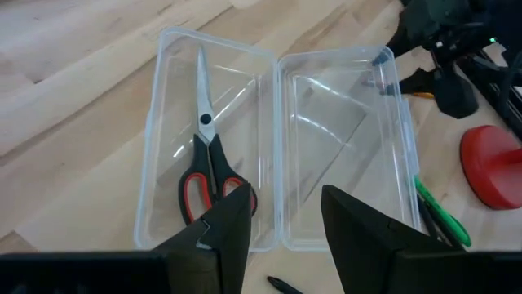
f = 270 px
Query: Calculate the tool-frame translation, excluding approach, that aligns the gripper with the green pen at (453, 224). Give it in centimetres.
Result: Right by 26.1 cm, then down by 17.2 cm.
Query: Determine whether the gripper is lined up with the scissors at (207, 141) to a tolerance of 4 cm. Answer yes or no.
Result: No.
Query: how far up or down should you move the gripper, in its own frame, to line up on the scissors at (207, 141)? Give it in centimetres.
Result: Down by 2.8 cm.
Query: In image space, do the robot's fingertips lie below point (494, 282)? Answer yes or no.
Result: No.
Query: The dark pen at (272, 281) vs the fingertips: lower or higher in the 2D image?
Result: Lower.
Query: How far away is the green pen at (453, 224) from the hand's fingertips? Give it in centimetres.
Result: 38.1 cm.
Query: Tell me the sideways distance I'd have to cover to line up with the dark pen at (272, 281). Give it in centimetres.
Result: Left by 0.1 cm.
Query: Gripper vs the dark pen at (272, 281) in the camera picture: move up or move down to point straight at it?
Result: Down.
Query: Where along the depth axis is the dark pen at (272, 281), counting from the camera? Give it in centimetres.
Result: 26.1 cm.
